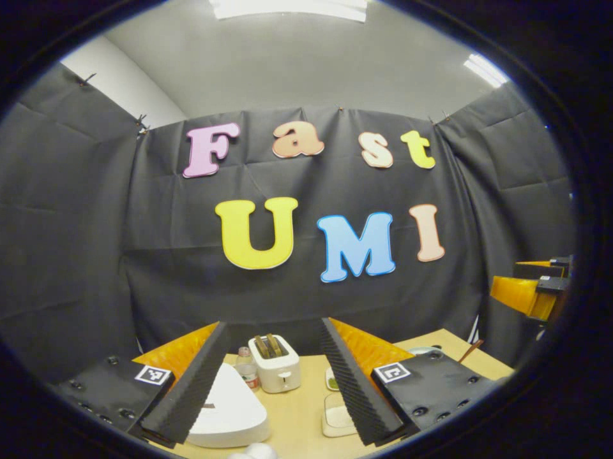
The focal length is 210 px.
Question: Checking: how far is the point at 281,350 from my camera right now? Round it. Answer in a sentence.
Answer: Looking through the camera, the point at 281,350 is about 58 cm away.

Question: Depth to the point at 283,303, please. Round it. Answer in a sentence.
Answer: In this image, the depth of the point at 283,303 is roughly 85 cm.

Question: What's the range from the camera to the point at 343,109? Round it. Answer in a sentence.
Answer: The camera sees the point at 343,109 at a depth of 103 cm.

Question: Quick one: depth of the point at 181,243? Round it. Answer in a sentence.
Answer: In camera coordinates, the point at 181,243 has a depth of 81 cm.

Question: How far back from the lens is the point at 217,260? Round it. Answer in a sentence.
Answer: The camera is separated from the point at 217,260 by 82 cm.

